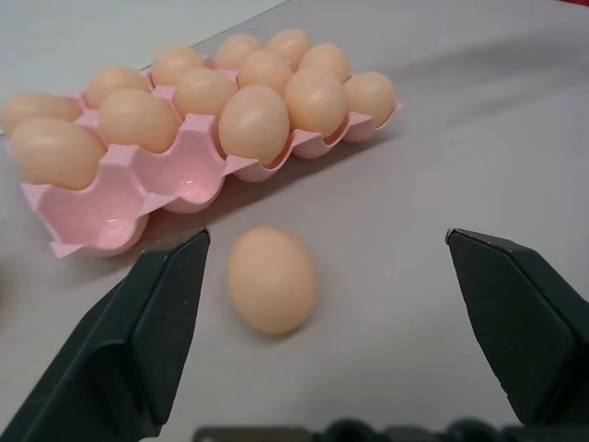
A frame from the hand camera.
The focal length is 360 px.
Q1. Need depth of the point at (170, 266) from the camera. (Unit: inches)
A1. about 2.9 in

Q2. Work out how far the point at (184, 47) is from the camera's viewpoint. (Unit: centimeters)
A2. about 25.4 cm

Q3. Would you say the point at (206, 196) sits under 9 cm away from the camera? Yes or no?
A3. no

